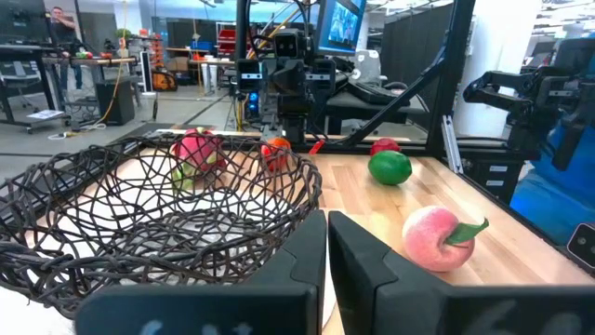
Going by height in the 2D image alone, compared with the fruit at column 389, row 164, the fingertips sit lower.
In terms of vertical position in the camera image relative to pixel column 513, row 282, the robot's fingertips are further up.
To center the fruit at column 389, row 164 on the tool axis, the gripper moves 12.8cm to the right and 9.7cm down.
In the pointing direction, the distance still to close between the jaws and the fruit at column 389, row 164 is 35.2cm.
